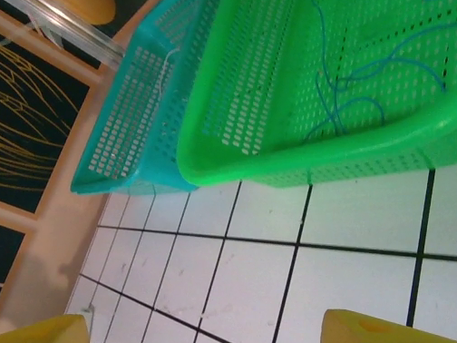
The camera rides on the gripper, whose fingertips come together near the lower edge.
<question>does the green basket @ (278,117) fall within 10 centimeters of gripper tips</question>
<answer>No</answer>
